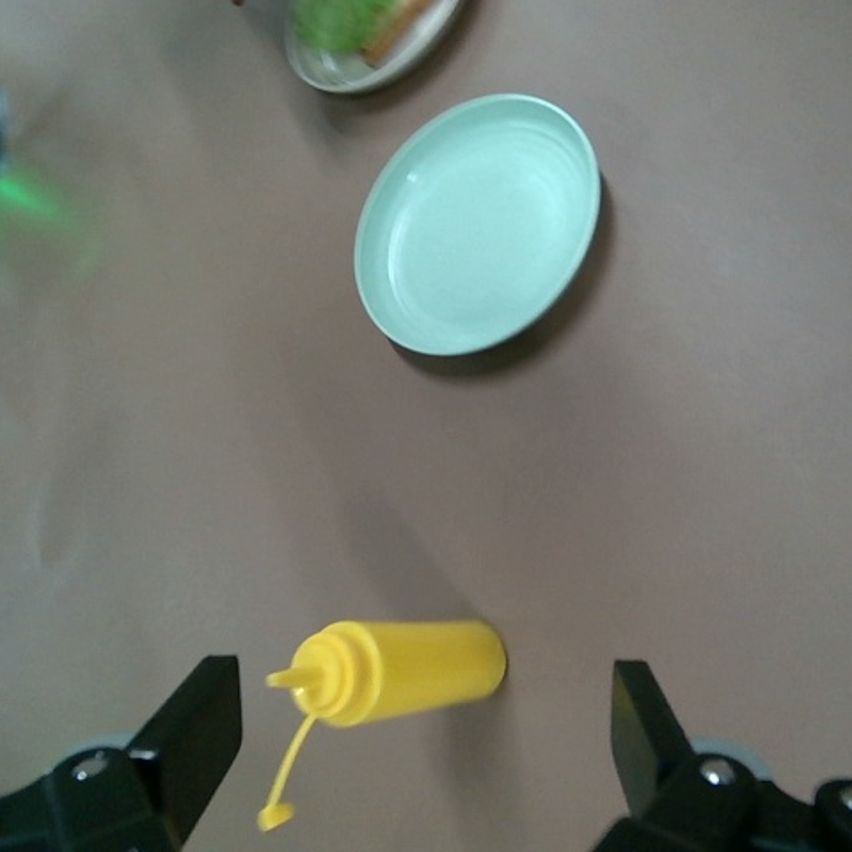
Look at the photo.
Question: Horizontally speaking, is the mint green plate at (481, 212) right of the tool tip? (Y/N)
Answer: Y

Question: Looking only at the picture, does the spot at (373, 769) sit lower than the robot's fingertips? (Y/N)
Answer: Y.

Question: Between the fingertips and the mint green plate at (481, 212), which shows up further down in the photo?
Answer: In the photo, the fingertips appear further down.

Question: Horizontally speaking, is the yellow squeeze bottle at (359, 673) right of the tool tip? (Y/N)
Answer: N

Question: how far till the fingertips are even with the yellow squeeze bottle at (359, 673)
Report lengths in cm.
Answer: Close to 14.8cm.

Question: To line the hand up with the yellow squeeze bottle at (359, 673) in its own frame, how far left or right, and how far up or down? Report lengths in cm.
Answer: It's 4.2cm left and 7.2cm down.

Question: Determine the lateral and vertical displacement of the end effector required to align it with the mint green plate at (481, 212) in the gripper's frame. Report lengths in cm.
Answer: You'd move 1.8cm right and 17.9cm up.

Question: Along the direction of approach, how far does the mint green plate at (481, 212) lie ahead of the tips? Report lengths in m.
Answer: Still 0.367m.

